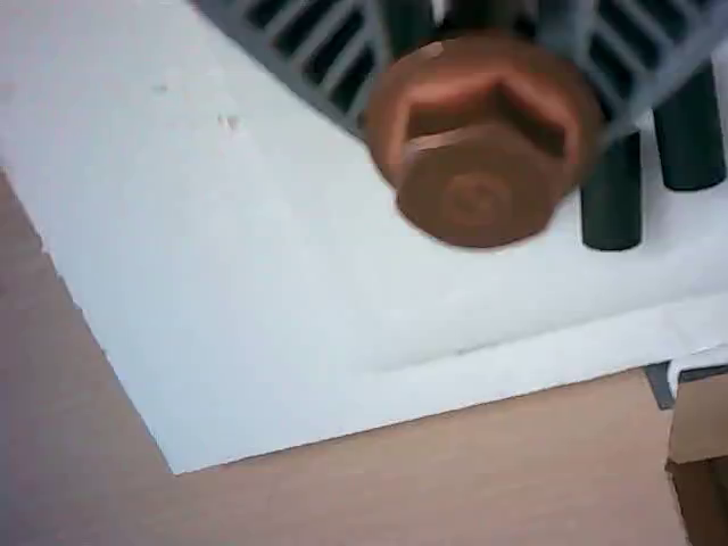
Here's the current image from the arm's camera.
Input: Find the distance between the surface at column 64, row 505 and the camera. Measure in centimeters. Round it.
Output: 25
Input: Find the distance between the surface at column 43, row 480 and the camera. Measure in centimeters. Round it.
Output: 25
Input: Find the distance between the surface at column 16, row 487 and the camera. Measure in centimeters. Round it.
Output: 26
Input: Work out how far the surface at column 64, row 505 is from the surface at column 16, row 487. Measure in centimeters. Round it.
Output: 3
